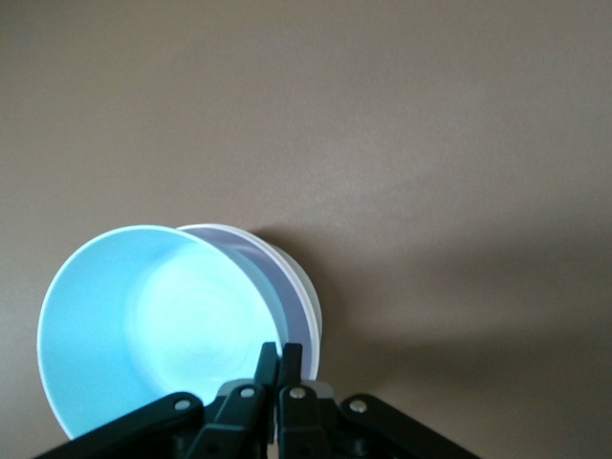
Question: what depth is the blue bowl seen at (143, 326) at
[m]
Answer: Around 0.196 meters.

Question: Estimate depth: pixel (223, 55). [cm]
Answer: Around 24.6 centimeters.

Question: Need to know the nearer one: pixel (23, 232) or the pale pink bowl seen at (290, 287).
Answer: The pale pink bowl seen at (290, 287).

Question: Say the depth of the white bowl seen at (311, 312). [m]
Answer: Around 0.190 meters.

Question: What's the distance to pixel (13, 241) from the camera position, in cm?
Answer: Around 30.9 centimeters.

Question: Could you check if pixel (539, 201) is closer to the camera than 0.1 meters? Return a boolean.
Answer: False

